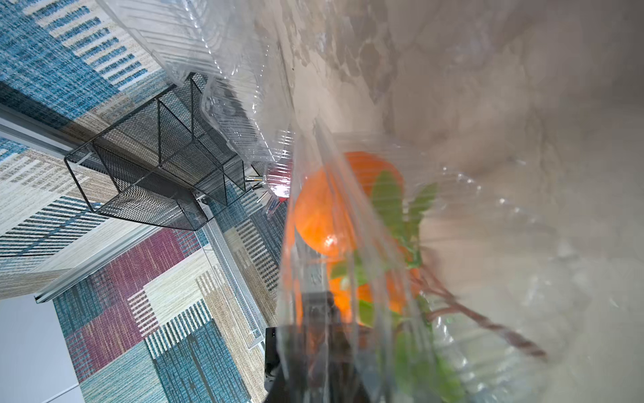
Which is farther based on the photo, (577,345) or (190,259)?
(190,259)

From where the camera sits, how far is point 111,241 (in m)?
0.746

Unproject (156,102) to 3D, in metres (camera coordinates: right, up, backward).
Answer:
(-0.310, 0.173, -0.433)

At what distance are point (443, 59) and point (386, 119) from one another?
0.068 metres

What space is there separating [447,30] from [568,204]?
0.268ft

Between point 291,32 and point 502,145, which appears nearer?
point 502,145

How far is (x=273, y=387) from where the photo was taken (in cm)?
6.1

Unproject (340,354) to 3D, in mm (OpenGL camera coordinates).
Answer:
(7, -46, -72)

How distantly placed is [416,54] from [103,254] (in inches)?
40.73

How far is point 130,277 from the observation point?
767 mm

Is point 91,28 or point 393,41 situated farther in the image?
point 91,28

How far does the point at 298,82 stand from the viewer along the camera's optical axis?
0.298 meters

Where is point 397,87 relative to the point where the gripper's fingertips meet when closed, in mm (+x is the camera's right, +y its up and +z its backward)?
(50, 116, -47)

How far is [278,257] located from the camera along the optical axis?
78.1cm

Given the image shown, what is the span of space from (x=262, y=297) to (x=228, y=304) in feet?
0.369

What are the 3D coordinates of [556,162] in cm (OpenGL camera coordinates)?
(9.0, 1.3, -8.5)

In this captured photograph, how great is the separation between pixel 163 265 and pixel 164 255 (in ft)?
0.104

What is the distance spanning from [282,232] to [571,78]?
0.770 metres

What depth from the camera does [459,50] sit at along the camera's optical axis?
9.6 centimetres

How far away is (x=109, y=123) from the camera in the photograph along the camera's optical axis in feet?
1.462

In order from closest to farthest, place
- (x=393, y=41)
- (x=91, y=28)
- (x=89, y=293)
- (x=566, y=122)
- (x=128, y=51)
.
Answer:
(x=566, y=122), (x=393, y=41), (x=91, y=28), (x=128, y=51), (x=89, y=293)

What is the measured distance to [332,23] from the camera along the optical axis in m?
0.164

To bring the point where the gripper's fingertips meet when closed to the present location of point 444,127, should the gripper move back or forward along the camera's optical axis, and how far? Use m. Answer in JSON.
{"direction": "forward", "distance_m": 0.031}

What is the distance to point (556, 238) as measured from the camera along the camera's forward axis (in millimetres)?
100

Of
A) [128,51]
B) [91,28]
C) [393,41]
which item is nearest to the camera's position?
[393,41]

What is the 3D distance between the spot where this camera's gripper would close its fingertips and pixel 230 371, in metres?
0.808

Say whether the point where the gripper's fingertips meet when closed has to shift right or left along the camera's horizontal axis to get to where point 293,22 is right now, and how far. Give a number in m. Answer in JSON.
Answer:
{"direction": "left", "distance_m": 0.024}
